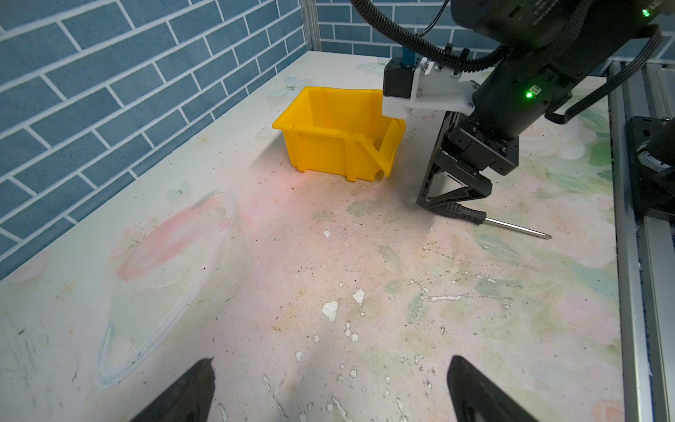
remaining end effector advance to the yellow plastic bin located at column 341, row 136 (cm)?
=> I'd say 26.3 cm.
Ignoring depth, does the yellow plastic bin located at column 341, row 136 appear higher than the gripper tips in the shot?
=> Yes.
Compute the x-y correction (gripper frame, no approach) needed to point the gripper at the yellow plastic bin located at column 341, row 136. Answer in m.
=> Move 0.016 m to the right and 0.041 m up.
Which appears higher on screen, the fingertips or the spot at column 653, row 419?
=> The fingertips are higher in the image.
